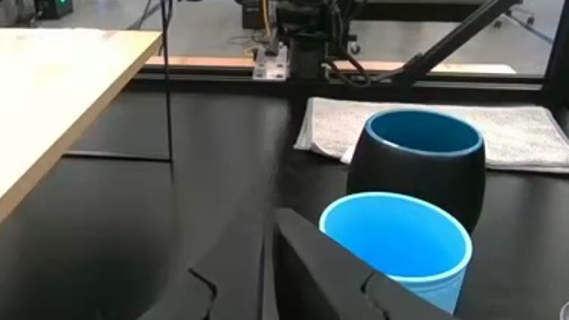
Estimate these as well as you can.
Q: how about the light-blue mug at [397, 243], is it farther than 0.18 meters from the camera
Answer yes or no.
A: Yes
